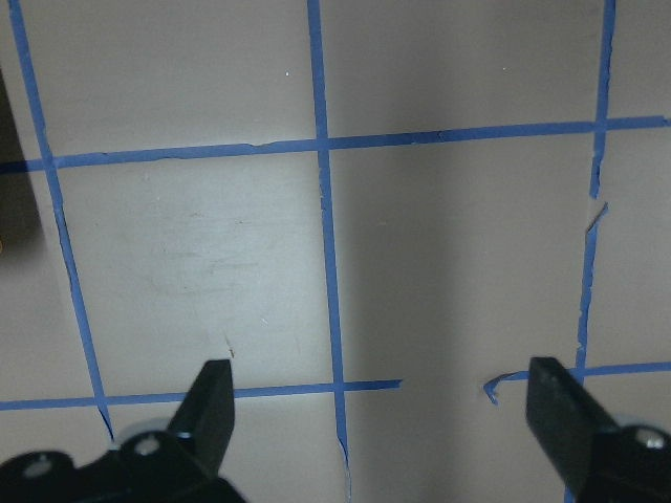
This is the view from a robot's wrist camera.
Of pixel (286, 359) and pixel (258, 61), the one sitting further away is pixel (286, 359).
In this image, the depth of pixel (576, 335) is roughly 46 cm.
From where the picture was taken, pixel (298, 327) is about 45 cm away.
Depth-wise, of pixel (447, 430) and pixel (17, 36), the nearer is pixel (17, 36).
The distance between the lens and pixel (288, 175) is 42 cm.
